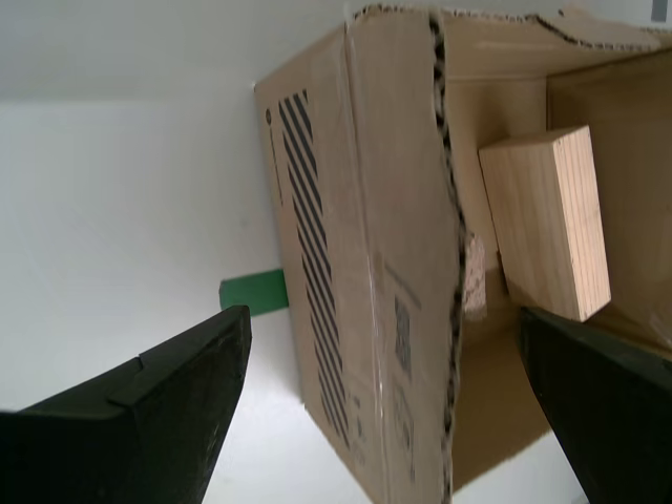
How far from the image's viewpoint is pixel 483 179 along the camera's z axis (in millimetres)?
301

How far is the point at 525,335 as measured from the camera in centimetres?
10.2

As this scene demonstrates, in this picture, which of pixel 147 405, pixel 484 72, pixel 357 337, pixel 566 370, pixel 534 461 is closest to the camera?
pixel 147 405

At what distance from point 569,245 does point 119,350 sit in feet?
0.886

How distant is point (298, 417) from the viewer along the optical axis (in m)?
0.268

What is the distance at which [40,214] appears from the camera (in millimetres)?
188

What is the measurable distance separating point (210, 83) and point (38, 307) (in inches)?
5.45

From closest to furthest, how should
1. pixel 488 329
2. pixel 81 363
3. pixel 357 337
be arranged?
pixel 357 337 → pixel 81 363 → pixel 488 329

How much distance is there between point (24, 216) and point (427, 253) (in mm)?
196

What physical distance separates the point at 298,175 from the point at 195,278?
0.283 feet

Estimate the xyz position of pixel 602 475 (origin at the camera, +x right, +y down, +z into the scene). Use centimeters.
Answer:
(4.7, 4.1, 7.6)

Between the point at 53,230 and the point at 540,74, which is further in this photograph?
the point at 540,74

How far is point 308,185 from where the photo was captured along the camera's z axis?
0.589 ft

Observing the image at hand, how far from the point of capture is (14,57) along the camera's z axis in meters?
0.175

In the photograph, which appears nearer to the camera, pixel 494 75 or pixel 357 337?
pixel 357 337

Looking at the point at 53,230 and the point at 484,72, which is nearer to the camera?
the point at 53,230

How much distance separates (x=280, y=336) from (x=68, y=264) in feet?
0.390

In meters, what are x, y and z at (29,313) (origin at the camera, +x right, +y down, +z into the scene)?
(-0.151, 0.028, 0.192)

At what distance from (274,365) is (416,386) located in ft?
0.576

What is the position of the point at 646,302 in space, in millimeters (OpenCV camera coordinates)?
(208, 34, 285)

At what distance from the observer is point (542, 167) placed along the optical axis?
25.3cm

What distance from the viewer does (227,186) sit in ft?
0.737

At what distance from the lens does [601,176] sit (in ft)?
0.968
